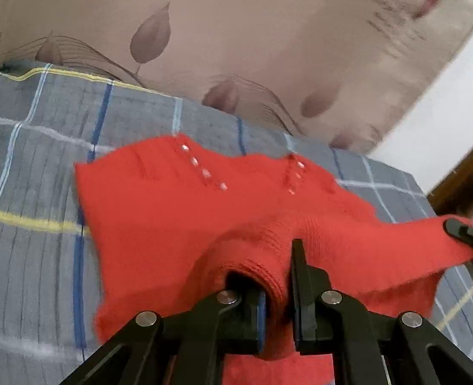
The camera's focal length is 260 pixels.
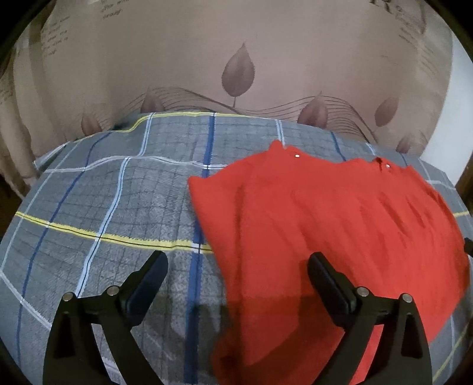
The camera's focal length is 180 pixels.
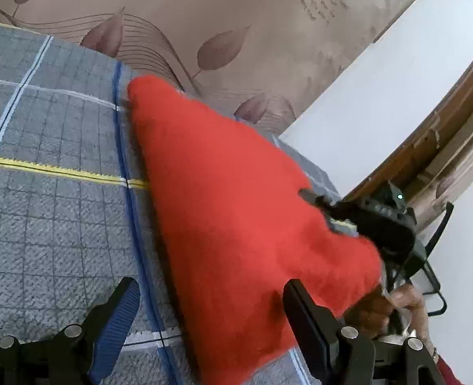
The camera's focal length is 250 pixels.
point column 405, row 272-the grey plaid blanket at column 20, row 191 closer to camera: grey plaid blanket at column 20, row 191
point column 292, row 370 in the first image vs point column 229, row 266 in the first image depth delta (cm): 10.1
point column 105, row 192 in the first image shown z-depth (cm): 22.5
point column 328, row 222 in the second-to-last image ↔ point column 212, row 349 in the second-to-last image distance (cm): 12.7
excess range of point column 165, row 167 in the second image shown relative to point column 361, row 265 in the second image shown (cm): 9.3
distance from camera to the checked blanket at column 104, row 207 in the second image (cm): 16.1
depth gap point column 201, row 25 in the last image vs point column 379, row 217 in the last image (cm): 4.6
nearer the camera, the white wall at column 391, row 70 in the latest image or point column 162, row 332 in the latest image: point column 162, row 332 in the latest image
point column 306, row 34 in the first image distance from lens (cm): 30.8
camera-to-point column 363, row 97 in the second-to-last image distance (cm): 22.6
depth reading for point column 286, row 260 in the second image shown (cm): 11.4
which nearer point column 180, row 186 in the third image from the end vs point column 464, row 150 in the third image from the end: point column 180, row 186 in the third image from the end
